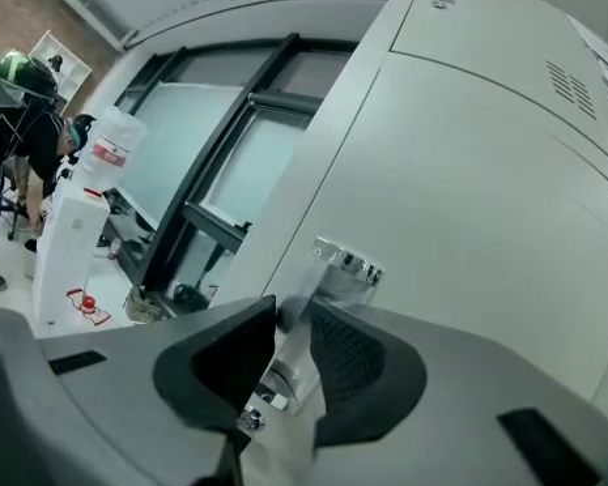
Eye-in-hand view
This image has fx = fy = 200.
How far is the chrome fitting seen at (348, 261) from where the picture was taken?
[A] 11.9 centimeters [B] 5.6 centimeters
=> [A]
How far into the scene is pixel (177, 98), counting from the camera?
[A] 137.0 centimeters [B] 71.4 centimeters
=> [A]
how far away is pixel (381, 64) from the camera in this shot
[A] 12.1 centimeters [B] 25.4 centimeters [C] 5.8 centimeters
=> [A]
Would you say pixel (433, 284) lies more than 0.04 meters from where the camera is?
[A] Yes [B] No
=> [A]
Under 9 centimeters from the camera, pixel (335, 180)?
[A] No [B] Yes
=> [A]
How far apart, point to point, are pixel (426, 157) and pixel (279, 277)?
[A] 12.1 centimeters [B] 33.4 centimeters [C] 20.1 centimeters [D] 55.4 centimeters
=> [A]
